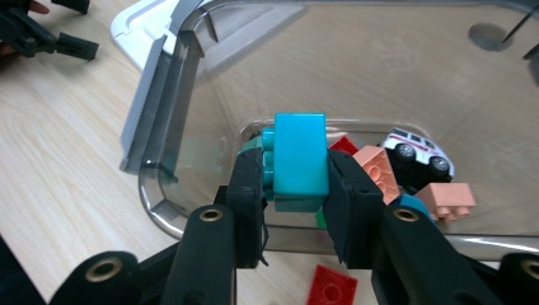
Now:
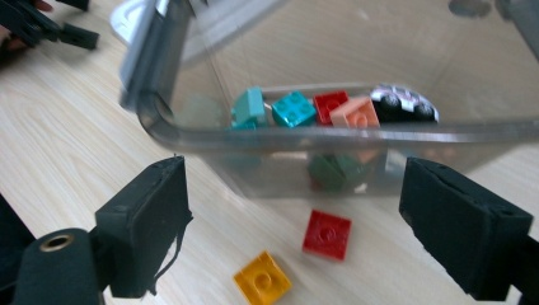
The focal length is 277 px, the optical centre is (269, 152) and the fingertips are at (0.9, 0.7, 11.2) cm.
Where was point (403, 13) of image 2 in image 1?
[420, 44]
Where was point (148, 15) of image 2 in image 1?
[154, 58]
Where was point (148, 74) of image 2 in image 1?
[152, 135]
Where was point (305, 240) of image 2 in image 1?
[309, 298]
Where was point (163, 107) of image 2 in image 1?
[167, 176]
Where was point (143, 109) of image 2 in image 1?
[144, 182]
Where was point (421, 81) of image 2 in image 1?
[439, 123]
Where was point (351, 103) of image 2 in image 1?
[364, 152]
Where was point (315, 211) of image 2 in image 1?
[321, 267]
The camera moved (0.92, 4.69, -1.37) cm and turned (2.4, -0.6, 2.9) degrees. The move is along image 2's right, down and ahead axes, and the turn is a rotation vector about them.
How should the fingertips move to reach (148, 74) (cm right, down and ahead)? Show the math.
Match in image 1: (152, 135)
Lens distortion: small
Corrected for the turn = (152, 135) rotated by (-2.4, 0.6, -2.9) degrees = (155, 152)
Parallax in y = 152 - 74 = 78 px
Pixels from centre = 152 - 152 = 0 px
Depth = (focal length · move down - pixels from centre · move ahead) / parallax = (277 · 4.69 - 0 · (-1.37)) / 78 = (1299.13 - 0) / 78 = 1299.13 / 78 = 16.7 cm
Right of the camera = (x - centre x) · depth / focal length = (148 - 269) · 16.7 / 277 = -7.3 cm
Down from the camera = (y - centre y) · depth / focal length = (74 - 152) · 16.7 / 277 = -4.7 cm
From the fingertips = (right, down, depth) - fingertips = (-7.3, -4.7, 16.7) - (0.9, 0.7, 11.2) = (-8.2, -5.4, 5.5) cm
Between the fingers? no
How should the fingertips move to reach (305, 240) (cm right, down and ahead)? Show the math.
Match in image 1: (309, 298)
Lens distortion: small
Corrected for the turn = (309, 298) rotated by (-2.4, 0.6, -2.9) degrees = (321, 311)
Parallax in y = 311 - 240 = 71 px
Pixels from centre = 311 - 152 = 159 px
Depth = (focal length · move down - pixels from centre · move ahead) / parallax = (277 · 4.69 - 159 · (-1.37)) / 71 = (1299.13 - (-217.83)) / 71 = 1516.96 / 71 = 21.4 cm
Right of the camera = (x - centre x) · depth / focal length = (305 - 269) · 21.4 / 277 = 2.8 cm
Down from the camera = (y - centre y) · depth / focal length = (240 - 152) · 21.4 / 277 = 6.8 cm
From the fingertips = (right, down, depth) - fingertips = (2.8, 6.8, 21.4) - (0.9, 0.7, 11.2) = (1.9, 6.1, 10.2) cm
Between the fingers? no
